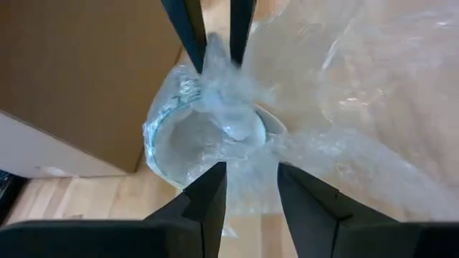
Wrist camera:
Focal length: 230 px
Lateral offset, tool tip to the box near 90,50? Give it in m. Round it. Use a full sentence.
Taken left-right from the claw, the box near 90,50 is located 0.16 meters to the left.
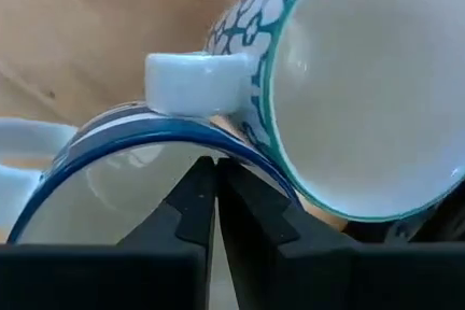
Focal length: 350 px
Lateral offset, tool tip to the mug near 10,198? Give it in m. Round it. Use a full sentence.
Taken left-right from the claw, the mug near 10,198 is located 0.06 meters to the left.
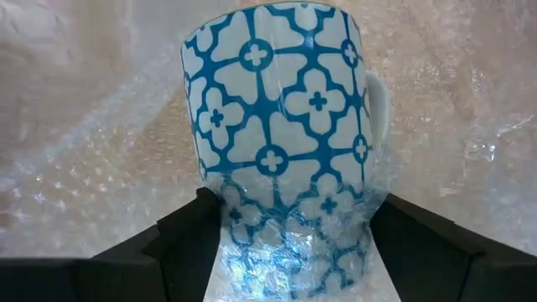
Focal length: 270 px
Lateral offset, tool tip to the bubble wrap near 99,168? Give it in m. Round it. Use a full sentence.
Taken left-right from the claw, the bubble wrap near 99,168 is located 0.11 meters to the left.
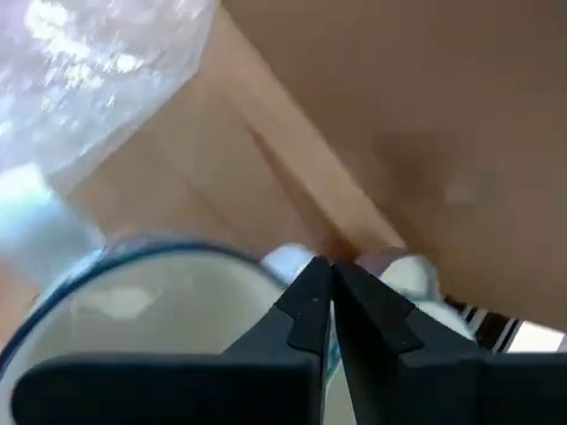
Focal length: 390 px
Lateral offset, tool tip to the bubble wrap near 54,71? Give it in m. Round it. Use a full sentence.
Taken left-right from the claw, the bubble wrap near 54,71 is located 0.12 meters to the left.
